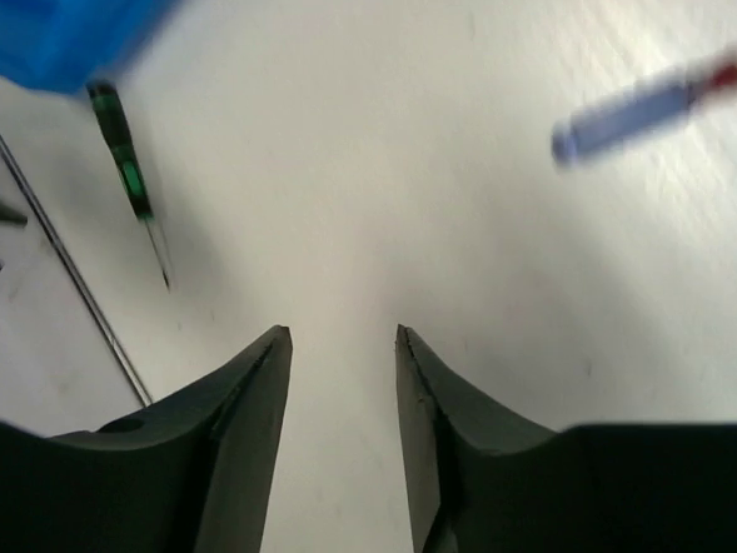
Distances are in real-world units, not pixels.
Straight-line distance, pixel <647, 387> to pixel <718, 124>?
120 millimeters.
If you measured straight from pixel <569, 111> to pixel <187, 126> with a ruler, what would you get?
235 millimeters.
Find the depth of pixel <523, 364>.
255 millimeters.
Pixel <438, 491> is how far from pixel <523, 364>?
198 millimeters.
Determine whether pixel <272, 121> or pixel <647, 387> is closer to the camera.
Pixel <647, 387>.
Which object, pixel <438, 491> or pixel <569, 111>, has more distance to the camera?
Pixel <569, 111>.
